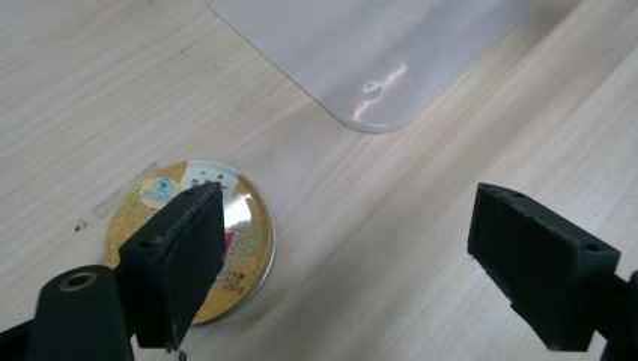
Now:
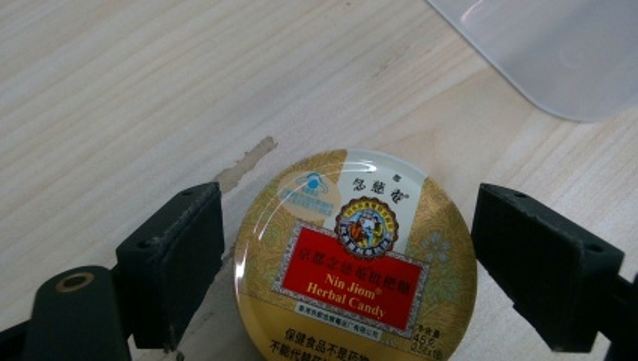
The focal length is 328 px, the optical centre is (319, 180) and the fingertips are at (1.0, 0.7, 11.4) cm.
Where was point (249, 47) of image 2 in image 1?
[144, 102]
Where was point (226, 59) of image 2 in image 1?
[127, 112]
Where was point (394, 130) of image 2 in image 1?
[244, 150]
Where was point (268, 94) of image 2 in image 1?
[155, 133]
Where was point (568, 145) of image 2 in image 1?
[368, 149]
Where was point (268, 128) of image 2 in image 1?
[154, 157]
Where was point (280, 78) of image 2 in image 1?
[165, 122]
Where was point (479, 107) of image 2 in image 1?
[305, 129]
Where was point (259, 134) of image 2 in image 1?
[147, 162]
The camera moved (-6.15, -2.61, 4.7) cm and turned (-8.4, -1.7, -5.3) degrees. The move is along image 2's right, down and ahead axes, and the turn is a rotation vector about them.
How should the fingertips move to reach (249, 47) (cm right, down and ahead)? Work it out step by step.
Same point in image 1: (144, 102)
Lens distortion: small
With the camera's turn undone = (144, 102) rotated by (8.4, 1.7, 5.3) degrees = (158, 34)
Parallax in x = 158 - 249 = -91 px
Pixels from centre = 158 - 319 = -161 px
Depth = (focal length · move right - pixels from centre · move ahead) / parallax = (328 · (-6.15) - (-161) · 4.7) / (-91) = (-2017.2 - (-756.7)) / (-91) = -1260.5 / (-91) = 13.9 cm
Right of the camera = (x - centre x) · depth / focal length = (249 - 319) · 13.9 / 328 = -3.0 cm
Down from the camera = (y - centre y) · depth / focal length = (47 - 180) · 13.9 / 328 = -5.6 cm
Offset = (right, down, depth) - fingertips = (-3.0, -5.6, 13.9) - (1.0, 0.7, 11.4) = (-4.0, -6.3, 2.5) cm
If I closed now, would that point be between the fingertips? no
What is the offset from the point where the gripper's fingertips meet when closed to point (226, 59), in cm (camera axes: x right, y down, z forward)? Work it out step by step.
Same point in image 1: (127, 112)
Lens distortion: small
With the camera's turn undone = (127, 112) rotated by (8.4, 1.7, 5.3) degrees = (141, 44)
Parallax in x = 141 - 226 = -85 px
Pixels from centre = 141 - 319 = -178 px
Depth = (focal length · move right - pixels from centre · move ahead) / parallax = (328 · (-6.15) - (-178) · 4.7) / (-85) = (-2017.2 - (-836.6)) / (-85) = -1180.6 / (-85) = 13.9 cm
Right of the camera = (x - centre x) · depth / focal length = (226 - 319) · 13.9 / 328 = -3.9 cm
Down from the camera = (y - centre y) · depth / focal length = (59 - 180) · 13.9 / 328 = -5.1 cm
Offset = (right, down, depth) - fingertips = (-3.9, -5.1, 13.9) - (1.0, 0.7, 11.4) = (-4.9, -5.8, 2.5) cm
If I closed now, would that point be between the fingertips? no
